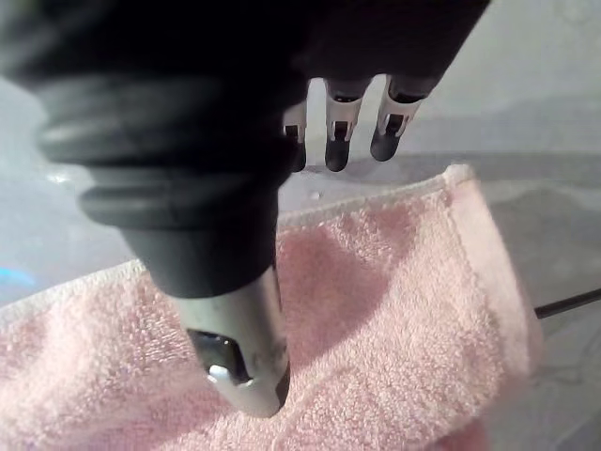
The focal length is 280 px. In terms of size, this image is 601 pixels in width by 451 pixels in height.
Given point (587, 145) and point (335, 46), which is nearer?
point (335, 46)

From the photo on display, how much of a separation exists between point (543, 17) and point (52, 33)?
0.339m

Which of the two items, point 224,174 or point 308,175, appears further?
point 308,175

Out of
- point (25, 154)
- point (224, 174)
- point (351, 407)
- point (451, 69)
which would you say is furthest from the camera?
point (451, 69)

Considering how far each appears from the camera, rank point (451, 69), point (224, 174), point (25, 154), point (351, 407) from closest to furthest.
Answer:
1. point (224, 174)
2. point (351, 407)
3. point (25, 154)
4. point (451, 69)

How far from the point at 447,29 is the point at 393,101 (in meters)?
0.060

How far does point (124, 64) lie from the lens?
0.128 ft

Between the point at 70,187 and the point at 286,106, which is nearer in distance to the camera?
the point at 286,106

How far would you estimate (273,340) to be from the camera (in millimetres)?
75

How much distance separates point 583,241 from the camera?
24.9 cm

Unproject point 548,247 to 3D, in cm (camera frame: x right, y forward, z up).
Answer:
(22.0, 24.2, -1.0)

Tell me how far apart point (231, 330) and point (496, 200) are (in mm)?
244

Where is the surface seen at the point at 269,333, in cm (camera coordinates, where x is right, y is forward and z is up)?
(-0.6, 7.3, -2.5)

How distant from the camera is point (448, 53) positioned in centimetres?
8.4

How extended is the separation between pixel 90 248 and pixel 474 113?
28.4 centimetres

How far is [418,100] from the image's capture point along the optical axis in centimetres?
12.8

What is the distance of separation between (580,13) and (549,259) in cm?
21.6

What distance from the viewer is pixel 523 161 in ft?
0.758

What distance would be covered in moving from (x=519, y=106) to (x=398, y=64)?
21.5 cm

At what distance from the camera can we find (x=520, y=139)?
9.01 inches

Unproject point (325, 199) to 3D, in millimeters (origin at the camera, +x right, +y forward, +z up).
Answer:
(21, 183, 23)

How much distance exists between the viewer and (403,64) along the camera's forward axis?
8.5 cm

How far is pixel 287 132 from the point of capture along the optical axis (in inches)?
5.72
